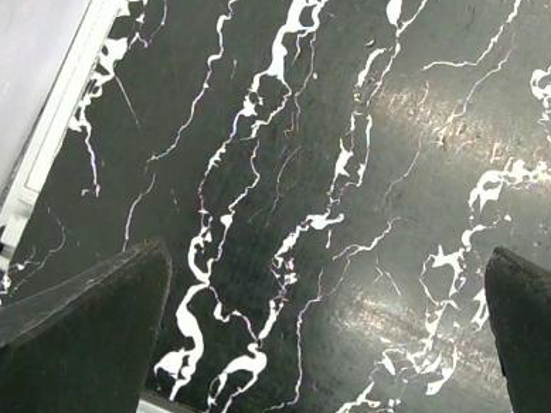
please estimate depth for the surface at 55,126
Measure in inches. Somewhere near 13.8 inches.
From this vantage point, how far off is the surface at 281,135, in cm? Approximately 33.7 centimetres.
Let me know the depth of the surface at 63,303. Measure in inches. Its depth is about 4.1 inches.
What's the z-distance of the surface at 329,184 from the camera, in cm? Around 33.9 centimetres.
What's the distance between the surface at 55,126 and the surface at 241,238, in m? About 0.132 metres.
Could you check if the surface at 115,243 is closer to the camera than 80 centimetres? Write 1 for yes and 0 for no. 1
